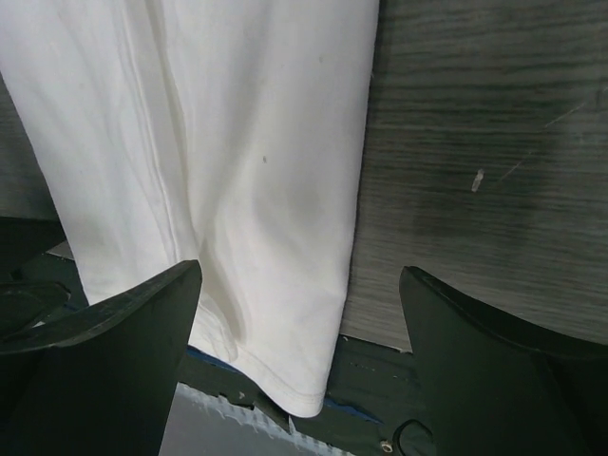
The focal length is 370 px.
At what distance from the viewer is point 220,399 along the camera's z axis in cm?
30.0

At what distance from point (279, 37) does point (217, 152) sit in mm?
60

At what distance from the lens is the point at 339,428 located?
0.797 feet

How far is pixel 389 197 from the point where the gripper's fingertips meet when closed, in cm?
4.8

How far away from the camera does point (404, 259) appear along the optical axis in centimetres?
16.3

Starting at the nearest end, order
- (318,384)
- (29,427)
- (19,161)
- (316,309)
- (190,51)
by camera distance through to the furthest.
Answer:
(29,427), (190,51), (316,309), (318,384), (19,161)

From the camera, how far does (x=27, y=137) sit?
0.252 metres

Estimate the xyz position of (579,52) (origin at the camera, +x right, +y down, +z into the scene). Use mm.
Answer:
(78, -49, 104)

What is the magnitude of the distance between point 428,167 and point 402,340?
0.303ft

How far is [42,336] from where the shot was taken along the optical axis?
0.234ft

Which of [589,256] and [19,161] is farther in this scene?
[19,161]

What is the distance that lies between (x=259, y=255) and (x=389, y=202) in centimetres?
7.5

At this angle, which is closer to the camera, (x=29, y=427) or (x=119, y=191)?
(x=29, y=427)

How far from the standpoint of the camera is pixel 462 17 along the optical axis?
112mm

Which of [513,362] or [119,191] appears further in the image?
[119,191]

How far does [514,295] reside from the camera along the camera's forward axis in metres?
0.148

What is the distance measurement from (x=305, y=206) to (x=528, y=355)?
0.116 m

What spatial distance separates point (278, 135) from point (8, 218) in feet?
0.753

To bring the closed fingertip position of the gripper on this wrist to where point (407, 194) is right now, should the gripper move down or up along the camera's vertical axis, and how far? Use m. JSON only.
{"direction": "up", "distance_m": 0.031}

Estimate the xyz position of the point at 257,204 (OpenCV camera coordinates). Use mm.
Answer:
(-23, -11, 181)

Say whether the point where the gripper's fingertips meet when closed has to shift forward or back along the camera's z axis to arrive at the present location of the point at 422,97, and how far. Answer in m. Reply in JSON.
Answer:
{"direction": "back", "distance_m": 0.021}

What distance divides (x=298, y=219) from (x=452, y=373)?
3.84 inches

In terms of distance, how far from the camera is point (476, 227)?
0.142 meters

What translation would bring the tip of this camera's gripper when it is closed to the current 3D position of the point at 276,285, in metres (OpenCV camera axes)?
(-0.012, 0.013, 0.048)

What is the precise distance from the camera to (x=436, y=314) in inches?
4.23

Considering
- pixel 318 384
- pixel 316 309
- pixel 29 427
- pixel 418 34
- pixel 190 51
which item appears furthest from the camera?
pixel 318 384

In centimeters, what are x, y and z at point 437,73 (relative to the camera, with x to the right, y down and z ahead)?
(4.4, -5.1, 12.3)
